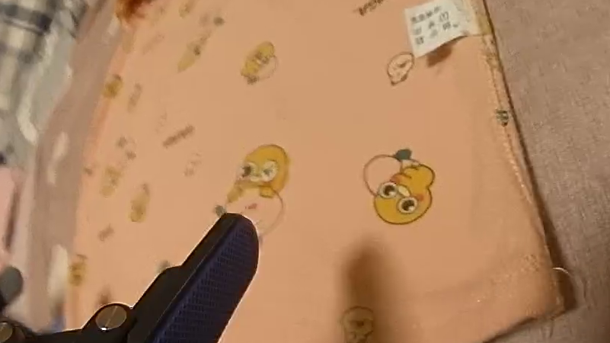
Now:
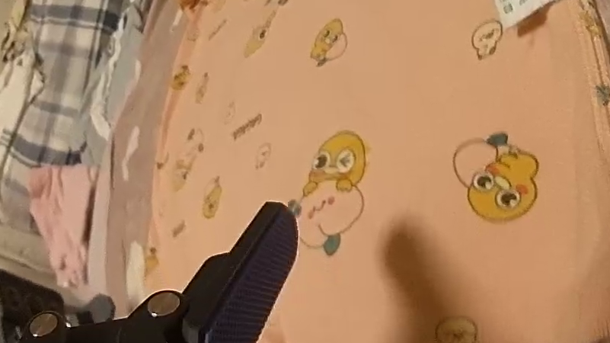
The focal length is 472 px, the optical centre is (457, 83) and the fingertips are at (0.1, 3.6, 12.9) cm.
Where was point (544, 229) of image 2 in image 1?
[438, 231]
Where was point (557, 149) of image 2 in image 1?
[453, 163]
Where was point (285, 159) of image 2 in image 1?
[213, 168]
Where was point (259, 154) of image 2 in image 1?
[188, 162]
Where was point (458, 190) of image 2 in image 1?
[366, 198]
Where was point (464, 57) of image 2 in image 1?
[380, 82]
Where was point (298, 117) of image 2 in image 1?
[227, 130]
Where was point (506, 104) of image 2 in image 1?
[412, 124]
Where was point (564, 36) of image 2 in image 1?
[466, 68]
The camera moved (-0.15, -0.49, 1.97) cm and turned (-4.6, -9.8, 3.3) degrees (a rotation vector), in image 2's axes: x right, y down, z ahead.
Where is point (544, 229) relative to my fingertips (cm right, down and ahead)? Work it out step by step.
Match in image 1: (438, 231)
Lens distortion: small
Without the rotation = (438, 231) rotated by (4.6, 9.8, -3.3) degrees = (526, 190)
Shift in y = 190 − 229 = -39 px
Pixels from centre = 190 − 83 = 107 px
Depth = (focal length × move down − pixels from centre × move ahead) ÷ shift = (472 × (-0.49) − 107 × 1.97) ÷ (-39) = (-231.28 − 210.79) ÷ (-39) = -442.07 ÷ (-39) = 11.3 cm
Right of the camera ≈ 2.2 cm
Down from the camera ≈ 3.6 cm
From the fingertips = (right, down, depth) − fingertips = (2.2, 3.6, 11.3) − (0.1, 3.6, 12.9) = (2.1, 0.0, -1.6) cm
Would closing now pinch that exact spot? maybe
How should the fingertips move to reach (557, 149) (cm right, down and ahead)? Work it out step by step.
Match in image 1: (453, 163)
Lens distortion: small
Without the rotation = (453, 163) rotated by (4.6, 9.8, -3.3) degrees = (538, 123)
Shift in y = 123 − 149 = -26 px
Pixels from centre = 123 − 83 = 40 px
Depth = (focal length × move down − pixels from centre × move ahead) ÷ shift = (472 × (-0.49) − 40 × 1.97) ÷ (-26) = (-231.28 − 78.8) ÷ (-26) = -310.08 ÷ (-26) = 11.9 cm
Right of the camera = (x − centre x) × depth ÷ focal length = (557 − 457) × 11.9 ÷ 472 = 2.5 cm
Down from the camera = (y − centre y) × depth ÷ focal length = (149 − 83) × 11.9 ÷ 472 = 1.7 cm
From the fingertips = (right, down, depth) − fingertips = (2.5, 1.7, 11.9) − (0.1, 3.6, 12.9) = (2.4, -1.9, -1.0) cm
Would closing now pinch that exact spot? no
